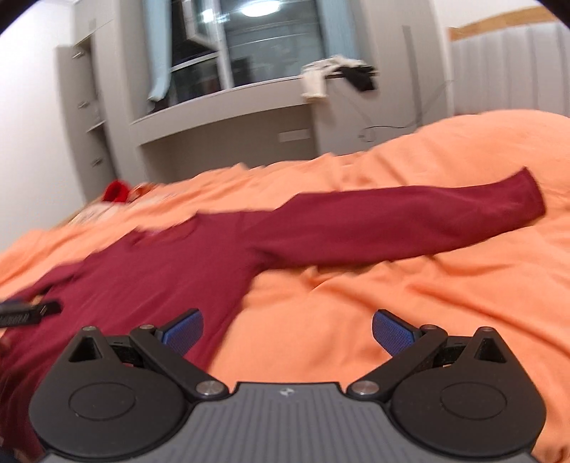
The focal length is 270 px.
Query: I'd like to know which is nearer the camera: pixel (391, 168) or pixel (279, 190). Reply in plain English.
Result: Closer: pixel (391, 168)
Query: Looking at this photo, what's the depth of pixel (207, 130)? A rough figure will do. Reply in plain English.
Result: Looks like 2070 mm.
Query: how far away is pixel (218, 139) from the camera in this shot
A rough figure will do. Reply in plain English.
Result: Its depth is about 2119 mm.
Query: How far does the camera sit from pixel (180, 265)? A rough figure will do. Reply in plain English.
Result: 342 mm.
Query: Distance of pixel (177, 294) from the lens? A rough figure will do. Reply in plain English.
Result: The camera is 284 mm from pixel (177, 294).
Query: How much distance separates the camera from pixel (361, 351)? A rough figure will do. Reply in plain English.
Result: It's about 200 mm away.
